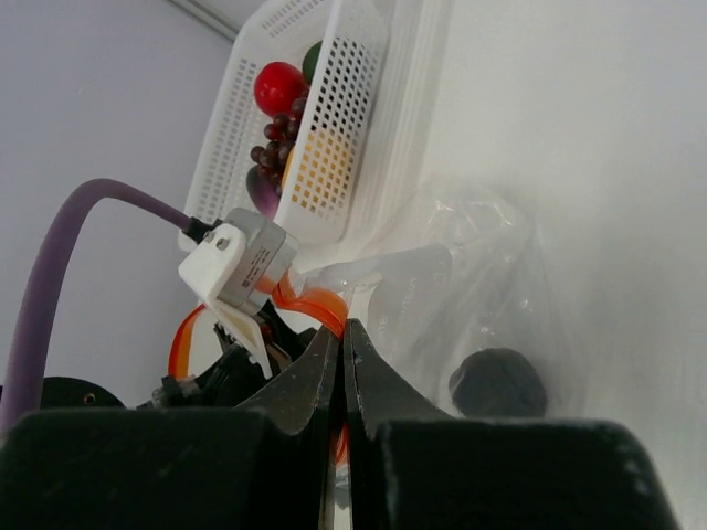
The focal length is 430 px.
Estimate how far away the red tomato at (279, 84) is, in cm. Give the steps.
True size: about 7.1 cm
Edge pixels: (262, 110), (292, 66)
Apparent size = sqrt((292 - 262)^2 + (110 - 66)^2) = 53 px
Distance from the camera = focal length * true size / apparent size = 430 * 7.1 / 53 = 57.6 cm
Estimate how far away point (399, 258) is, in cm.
40.8
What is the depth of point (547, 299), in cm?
29.6
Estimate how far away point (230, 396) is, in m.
0.210
